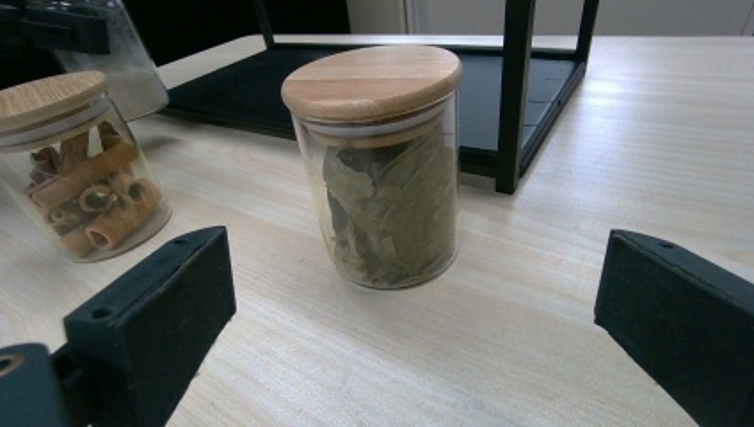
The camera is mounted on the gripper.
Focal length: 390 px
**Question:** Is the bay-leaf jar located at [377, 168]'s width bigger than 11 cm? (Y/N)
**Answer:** N

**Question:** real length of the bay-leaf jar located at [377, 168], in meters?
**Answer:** 0.10 m or so.

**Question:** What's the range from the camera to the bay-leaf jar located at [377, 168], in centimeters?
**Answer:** Maybe 14 cm.

